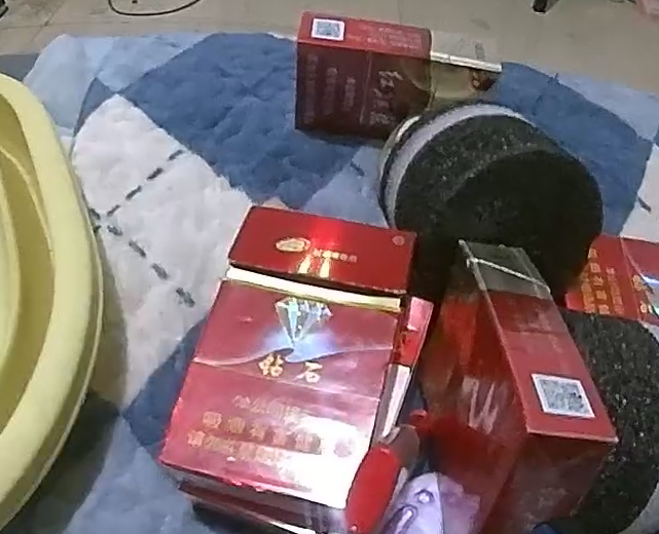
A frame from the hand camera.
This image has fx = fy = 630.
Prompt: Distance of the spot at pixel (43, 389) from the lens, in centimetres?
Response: 17.9 centimetres

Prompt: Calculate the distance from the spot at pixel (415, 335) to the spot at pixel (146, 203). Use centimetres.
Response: 13.6 centimetres

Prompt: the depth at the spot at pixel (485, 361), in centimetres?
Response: 15.8 centimetres

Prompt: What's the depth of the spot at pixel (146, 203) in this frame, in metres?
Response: 0.271 metres

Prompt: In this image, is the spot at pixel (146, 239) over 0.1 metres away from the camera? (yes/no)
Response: yes

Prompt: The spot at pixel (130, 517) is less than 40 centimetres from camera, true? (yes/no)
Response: yes

